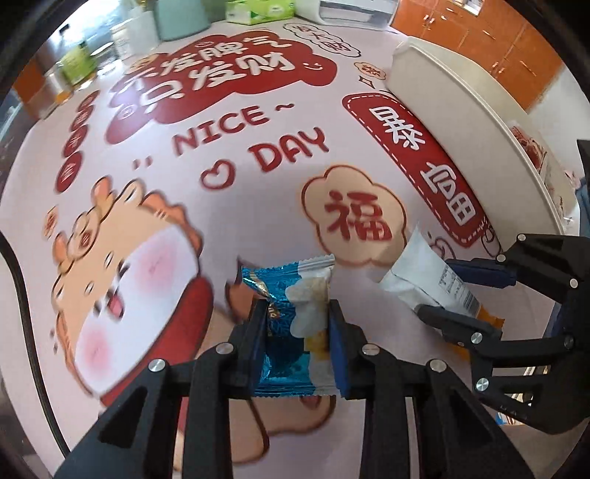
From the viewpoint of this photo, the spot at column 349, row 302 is 14 cm away.
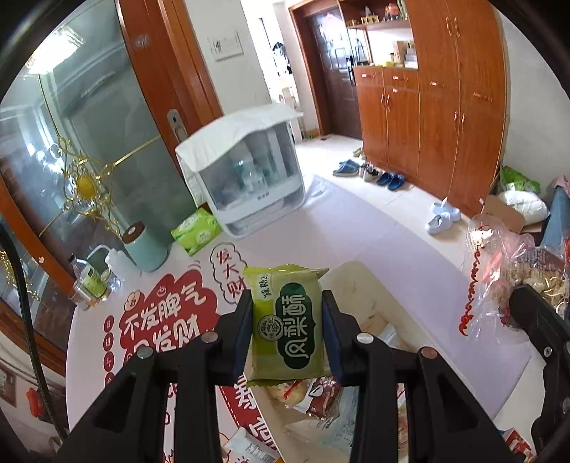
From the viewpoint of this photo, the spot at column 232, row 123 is 43 cm away.
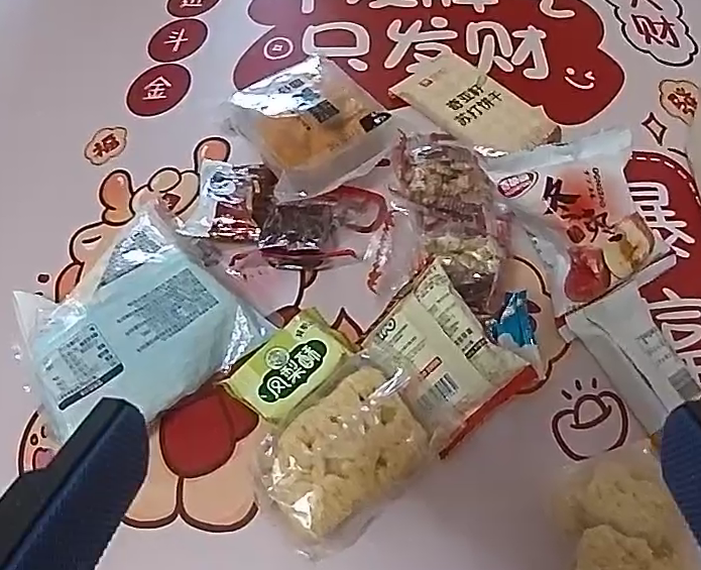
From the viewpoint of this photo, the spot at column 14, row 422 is 34 cm away.
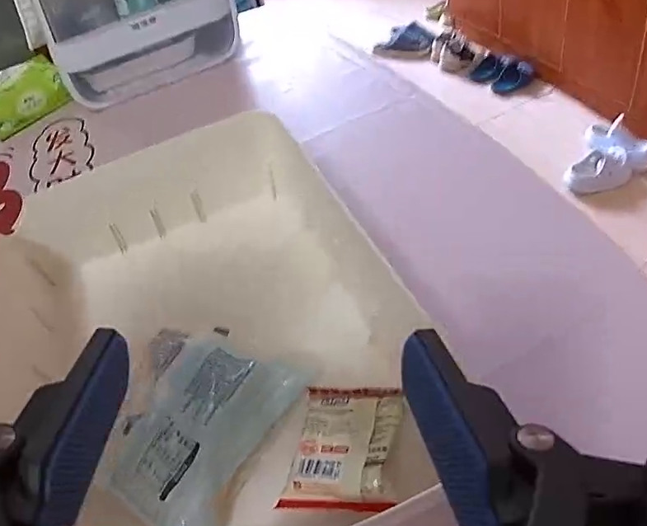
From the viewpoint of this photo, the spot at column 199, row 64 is 63 cm away.
